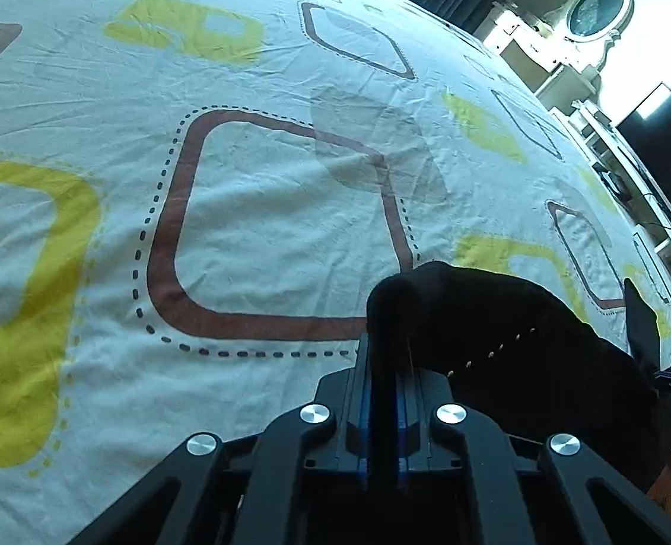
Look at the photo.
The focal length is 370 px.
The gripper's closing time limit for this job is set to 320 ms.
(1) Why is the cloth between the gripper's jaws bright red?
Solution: It isn't red; the cloth in the jaws is black.
(2) the depth at the bed sheet at (207, 200)? (Unit: cm)
Solution: 25.4 cm.
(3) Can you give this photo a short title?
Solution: Gripper holding dark fabric over bed
(4) What distance separates pixel (640, 86) from the camera? (Unit: cm)
Solution: 160.3 cm.
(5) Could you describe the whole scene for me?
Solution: A black gripper is pinching a piece of black fabric above a pale sheet printed with rounded outlines in several colours. In the background there is white furniture, a round mirror and part of a dark screen.
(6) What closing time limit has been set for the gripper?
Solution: The closing time limit is set to 320 ms.
(7) Give me the depth of pixel (227, 238). (Unit: cm)
Solution: 24.7 cm.
